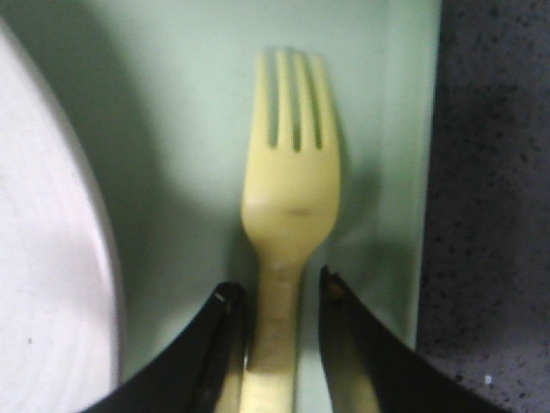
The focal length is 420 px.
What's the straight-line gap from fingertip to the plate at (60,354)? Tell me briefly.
Around 6.6 cm to the plate at (60,354).
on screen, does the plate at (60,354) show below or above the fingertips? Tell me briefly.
In the frame, the plate at (60,354) is below the fingertips.
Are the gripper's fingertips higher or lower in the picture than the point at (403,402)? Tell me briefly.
The gripper's fingertips are higher in the picture.
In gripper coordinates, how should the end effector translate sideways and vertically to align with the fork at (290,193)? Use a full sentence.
Move the gripper 0.2 cm to the right and 3.3 cm up.
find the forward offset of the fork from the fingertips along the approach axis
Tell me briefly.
0.5 cm ahead.
